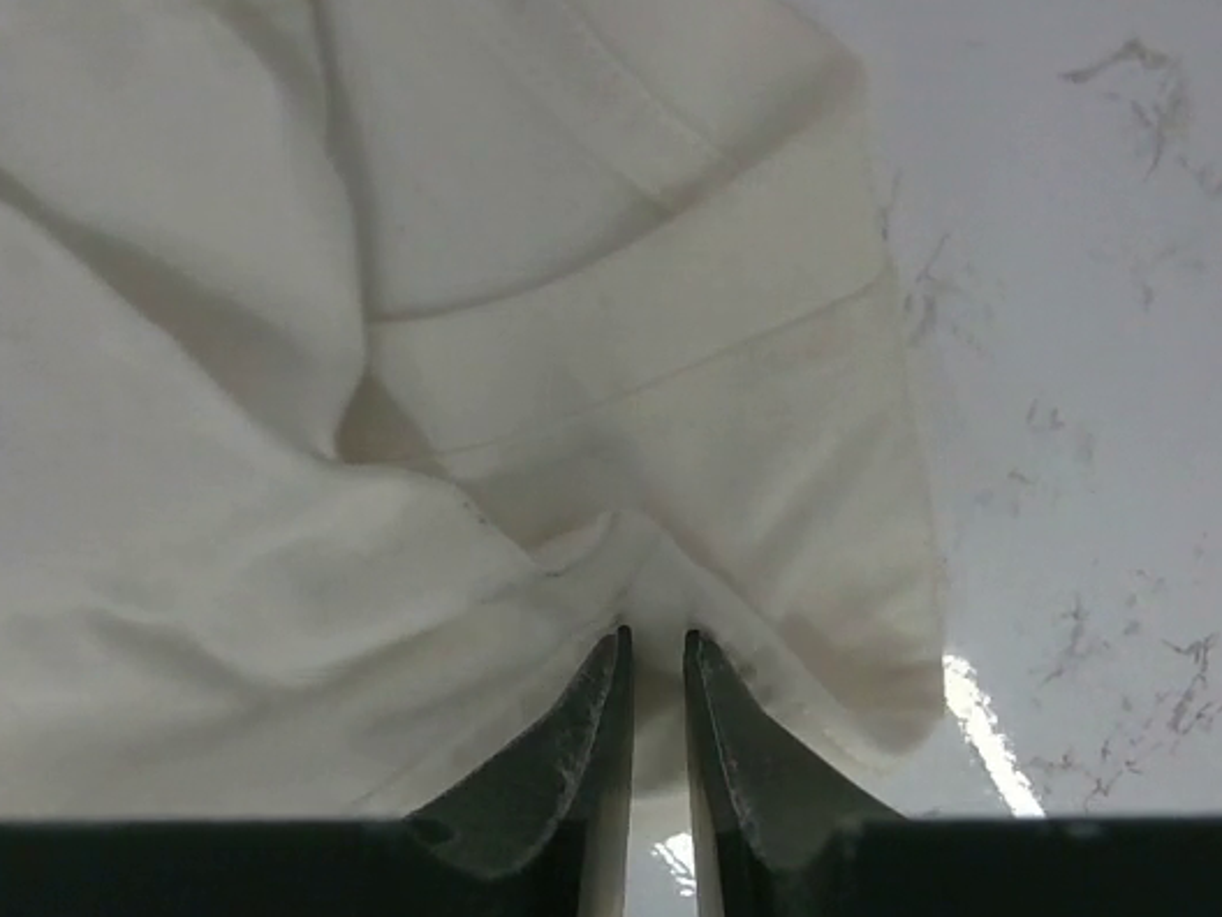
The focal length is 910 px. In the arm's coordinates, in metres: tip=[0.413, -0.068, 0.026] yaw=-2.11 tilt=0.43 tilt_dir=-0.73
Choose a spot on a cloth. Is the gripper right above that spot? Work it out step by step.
Cloth: at (413, 332)
Going straight down, the gripper lands at: (653, 626)
Error right in the picture ≈ -0.034 m
Error up in the picture ≈ 0.053 m
Picture right, in the arm's axes = (cos(yaw), sin(yaw)) = (cos(-2.11), sin(-2.11)) = (-0.513, -0.858)
Picture up, in the arm's axes = (-sin(yaw), cos(yaw)) = (0.858, -0.513)
Move = error right × picture right + error up × picture up = -0.034 × (-0.513, -0.858) + 0.053 × (0.858, -0.513) = (0.063, 0.002) m
New position = tip + move = (0.413, -0.068) + (0.063, 0.002) = (0.476, -0.066) m
Length of the move = √(0.063² + 0.002²) = 0.063 m
Lined up (within 0.02 m)? 0.063 ≥ 0.02, so no
